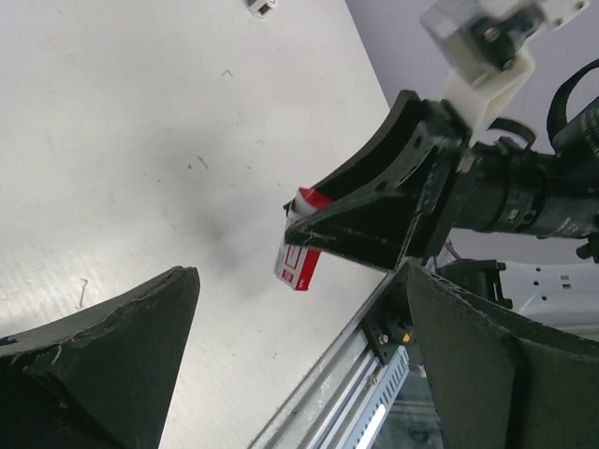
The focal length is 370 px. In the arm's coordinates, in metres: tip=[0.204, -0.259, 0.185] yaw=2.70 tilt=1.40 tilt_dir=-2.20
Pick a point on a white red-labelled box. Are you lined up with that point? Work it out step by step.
White red-labelled box: at (296, 261)
Spot straight below the gripper: (122, 322)
Offset right in the image ≈ 0.082 m
Offset up in the image ≈ 0.047 m
Image right, in the arm's axes = (cos(yaw), sin(yaw)) = (cos(2.70), sin(2.70)) = (-0.904, 0.427)
Image up, in the arm's axes = (-sin(yaw), cos(yaw)) = (-0.427, -0.904)
Move = offset right × image right + offset up × image up = 0.082 × (-0.904, 0.427) + 0.047 × (-0.427, -0.904) = (-0.094, -0.007) m
Target = tip + move = (0.204, -0.259) + (-0.094, -0.007) = (0.110, -0.266) m
Distance to move = √((-0.094)² + (-0.007)²) = 0.094 m
Lined up (within 0.02 m)? 0.094 ≥ 0.02, so no
